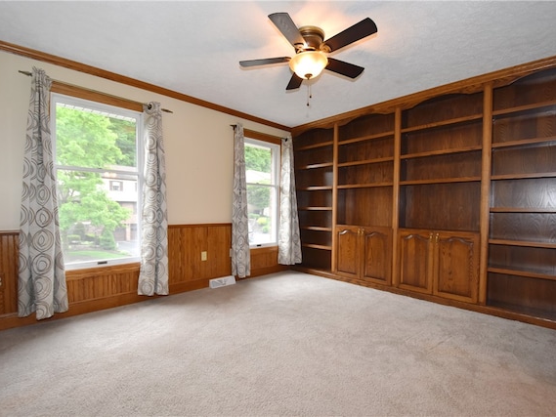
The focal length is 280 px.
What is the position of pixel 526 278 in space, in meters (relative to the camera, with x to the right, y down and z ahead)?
(2.66, 0.75, 2.99)

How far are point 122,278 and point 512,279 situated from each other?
4.29 m

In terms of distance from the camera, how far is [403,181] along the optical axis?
12.3 ft

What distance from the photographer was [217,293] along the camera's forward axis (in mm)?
3552

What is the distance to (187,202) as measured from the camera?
364 cm

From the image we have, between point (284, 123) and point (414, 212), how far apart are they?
8.14 ft

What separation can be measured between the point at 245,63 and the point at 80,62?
1778mm

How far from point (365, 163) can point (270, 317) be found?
264 centimetres

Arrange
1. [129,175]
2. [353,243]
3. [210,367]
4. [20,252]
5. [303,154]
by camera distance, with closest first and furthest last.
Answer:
[210,367]
[20,252]
[129,175]
[353,243]
[303,154]

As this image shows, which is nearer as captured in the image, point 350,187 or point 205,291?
point 205,291

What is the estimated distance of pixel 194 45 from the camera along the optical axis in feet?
7.98

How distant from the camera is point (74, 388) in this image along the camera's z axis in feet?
5.50

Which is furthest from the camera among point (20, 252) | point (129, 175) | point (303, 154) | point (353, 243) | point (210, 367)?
point (303, 154)

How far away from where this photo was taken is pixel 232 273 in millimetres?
4083

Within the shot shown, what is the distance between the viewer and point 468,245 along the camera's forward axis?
3.10 meters

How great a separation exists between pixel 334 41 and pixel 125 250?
2961 millimetres

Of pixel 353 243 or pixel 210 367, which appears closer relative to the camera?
pixel 210 367

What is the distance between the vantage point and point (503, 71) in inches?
110

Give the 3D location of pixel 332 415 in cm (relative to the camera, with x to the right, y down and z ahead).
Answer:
(29, 110, 148)

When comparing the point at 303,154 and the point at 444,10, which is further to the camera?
the point at 303,154

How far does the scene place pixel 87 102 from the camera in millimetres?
2879

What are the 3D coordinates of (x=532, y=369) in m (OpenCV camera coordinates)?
(1.75, 1.11, 1.92)

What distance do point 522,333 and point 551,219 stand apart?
1.23 meters
